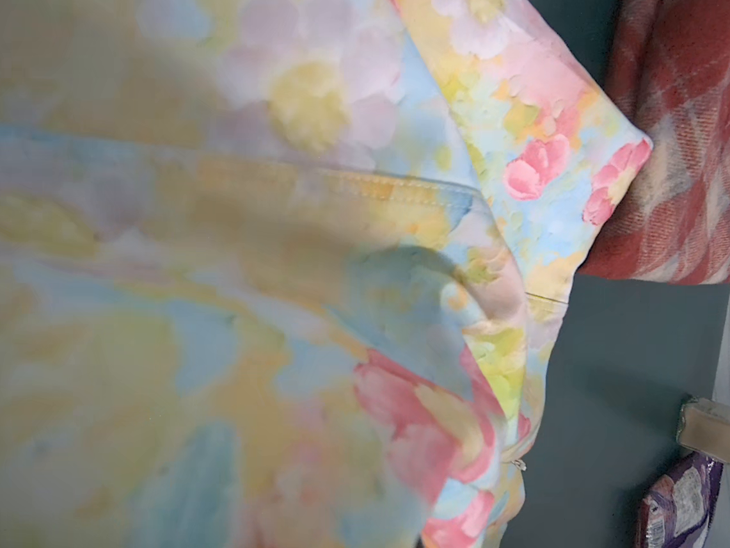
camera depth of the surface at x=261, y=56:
11.2 centimetres
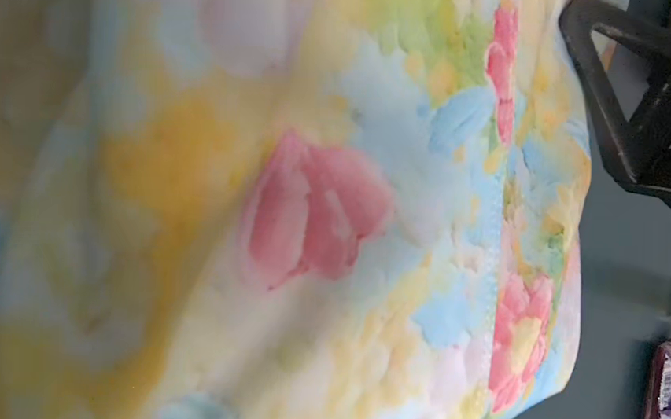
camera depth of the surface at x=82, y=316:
8.7 centimetres
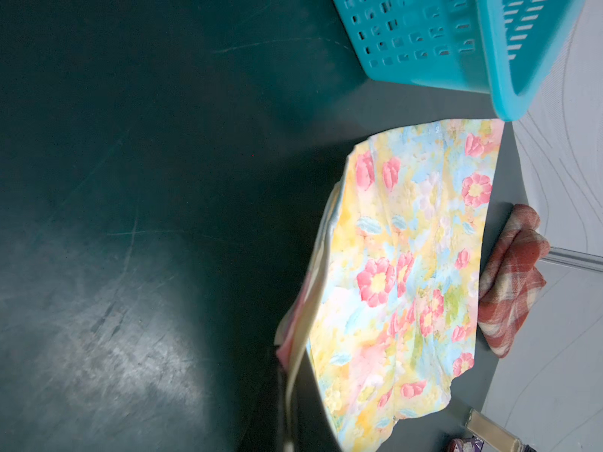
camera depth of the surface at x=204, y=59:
13.5 centimetres
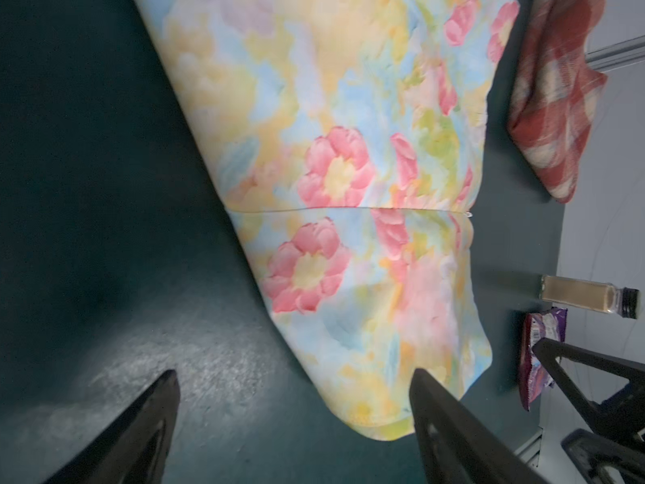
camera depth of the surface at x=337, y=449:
20.4 centimetres
